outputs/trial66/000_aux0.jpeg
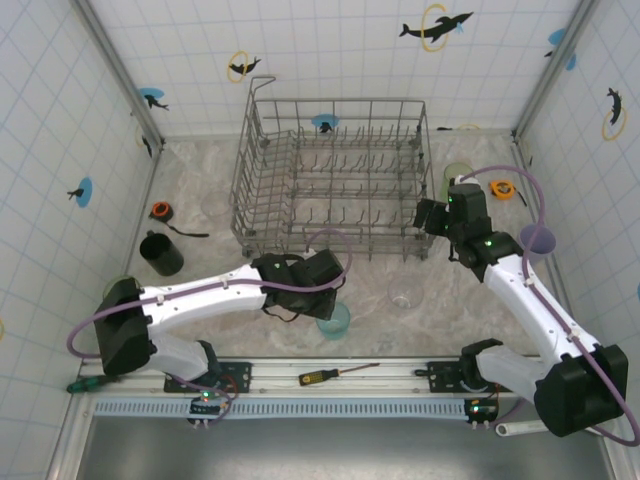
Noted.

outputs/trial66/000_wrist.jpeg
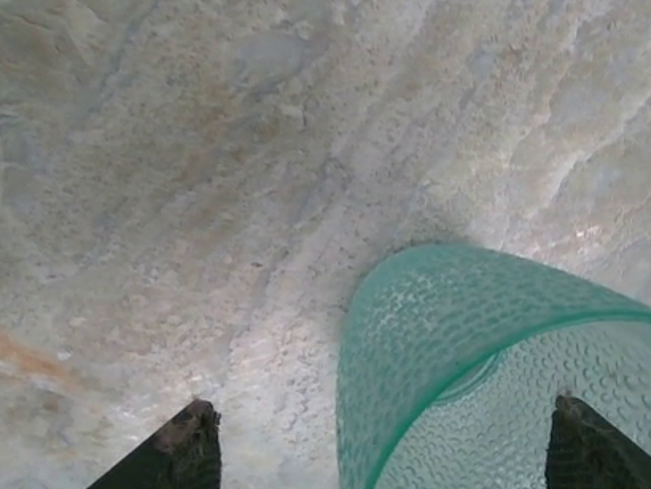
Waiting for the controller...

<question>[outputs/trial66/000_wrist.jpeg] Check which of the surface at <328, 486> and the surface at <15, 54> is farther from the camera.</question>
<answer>the surface at <328, 486></answer>
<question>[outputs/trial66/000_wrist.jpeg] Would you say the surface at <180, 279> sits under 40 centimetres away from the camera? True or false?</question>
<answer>true</answer>
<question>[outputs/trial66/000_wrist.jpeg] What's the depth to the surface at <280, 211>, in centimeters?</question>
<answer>18.0 centimetres</answer>
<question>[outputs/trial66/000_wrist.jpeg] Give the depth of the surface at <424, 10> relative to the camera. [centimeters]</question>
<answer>17.1 centimetres</answer>
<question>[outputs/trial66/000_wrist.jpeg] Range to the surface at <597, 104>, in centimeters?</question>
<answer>18.2 centimetres</answer>
